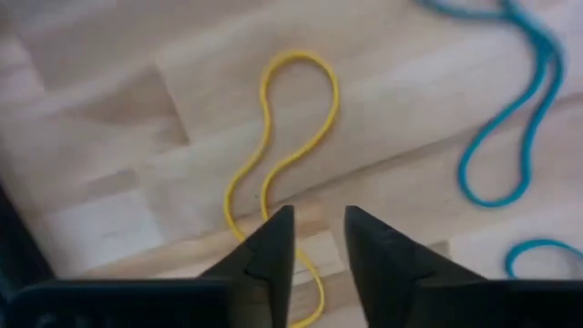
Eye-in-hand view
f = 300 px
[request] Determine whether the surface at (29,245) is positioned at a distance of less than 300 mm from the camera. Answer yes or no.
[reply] yes
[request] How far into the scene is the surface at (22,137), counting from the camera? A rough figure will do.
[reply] about 147 mm
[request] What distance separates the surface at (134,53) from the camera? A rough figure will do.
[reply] about 136 mm
